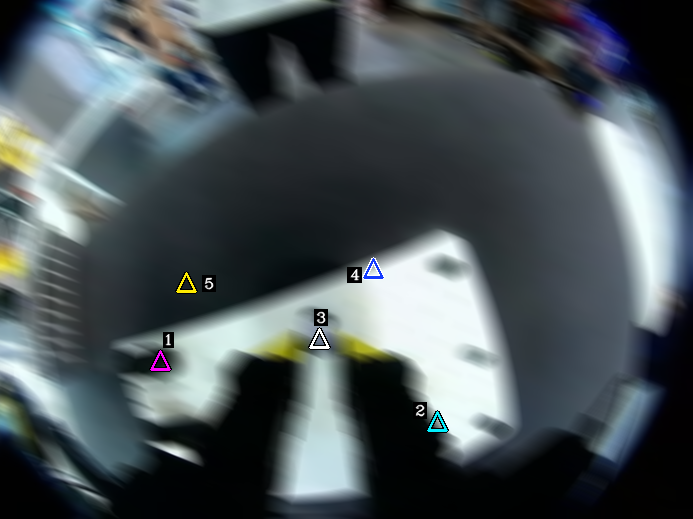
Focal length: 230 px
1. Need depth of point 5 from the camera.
14.5 centimeters
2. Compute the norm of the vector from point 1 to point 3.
11.8 centimeters
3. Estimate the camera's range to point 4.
12.9 centimeters
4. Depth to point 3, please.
10.4 centimeters
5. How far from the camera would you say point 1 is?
11.2 centimeters
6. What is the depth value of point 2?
10.0 centimeters
